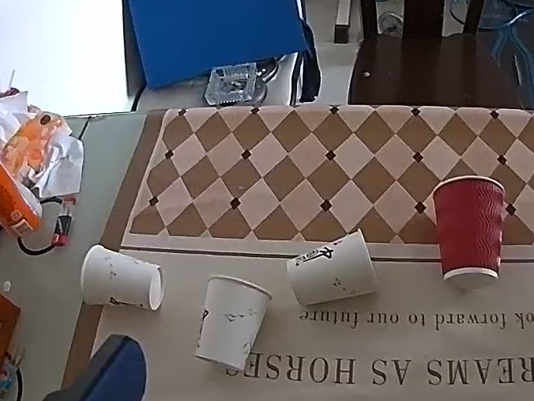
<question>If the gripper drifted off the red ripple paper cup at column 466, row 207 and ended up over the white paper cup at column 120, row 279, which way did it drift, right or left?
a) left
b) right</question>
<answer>a</answer>
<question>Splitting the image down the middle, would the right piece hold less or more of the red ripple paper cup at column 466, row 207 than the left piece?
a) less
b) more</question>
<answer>b</answer>
